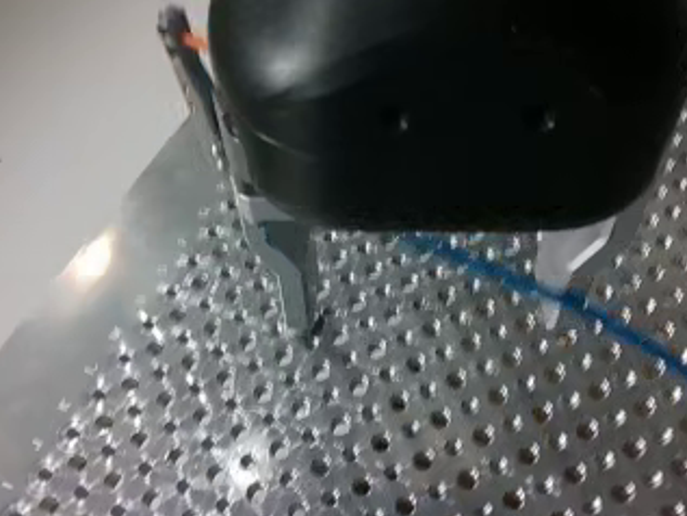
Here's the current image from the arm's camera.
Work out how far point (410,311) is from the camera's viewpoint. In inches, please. The camera is 12.6 inches from point (410,311).
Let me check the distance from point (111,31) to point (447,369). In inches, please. My estimate is 13.4 inches.
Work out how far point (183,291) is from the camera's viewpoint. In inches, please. About 13.5 inches from the camera.
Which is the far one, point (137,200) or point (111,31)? That would be point (111,31).
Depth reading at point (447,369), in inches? 11.9 inches or so.
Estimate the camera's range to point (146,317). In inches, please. Close to 13.2 inches.
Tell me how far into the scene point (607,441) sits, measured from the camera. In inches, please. About 10.9 inches.
